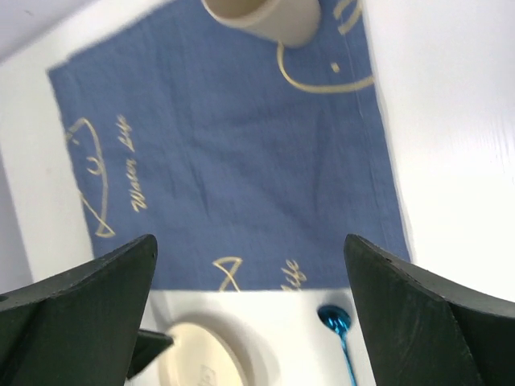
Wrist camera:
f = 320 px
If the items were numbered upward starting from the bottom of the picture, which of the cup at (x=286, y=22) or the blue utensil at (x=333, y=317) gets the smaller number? The blue utensil
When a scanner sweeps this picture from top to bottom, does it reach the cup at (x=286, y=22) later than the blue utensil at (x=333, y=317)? No
